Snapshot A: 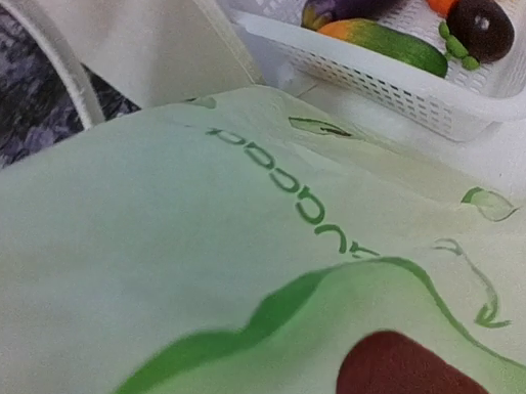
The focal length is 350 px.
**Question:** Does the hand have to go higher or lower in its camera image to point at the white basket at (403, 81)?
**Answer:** Up.

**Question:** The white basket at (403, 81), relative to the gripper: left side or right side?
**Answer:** Right.

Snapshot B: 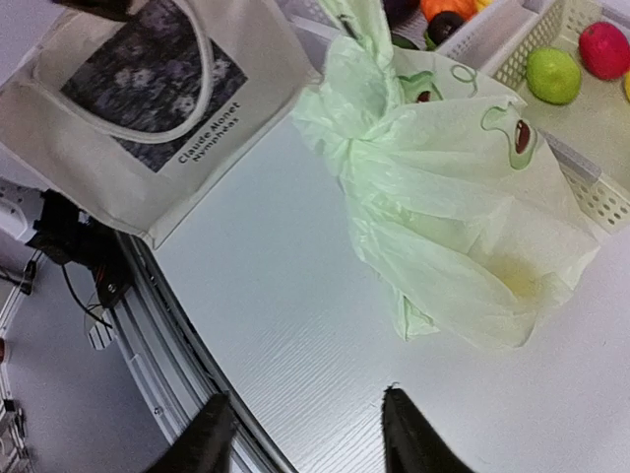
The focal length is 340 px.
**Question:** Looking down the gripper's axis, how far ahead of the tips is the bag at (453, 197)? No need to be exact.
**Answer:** ~0.10 metres.

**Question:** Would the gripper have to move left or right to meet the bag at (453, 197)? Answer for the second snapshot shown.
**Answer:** Right.

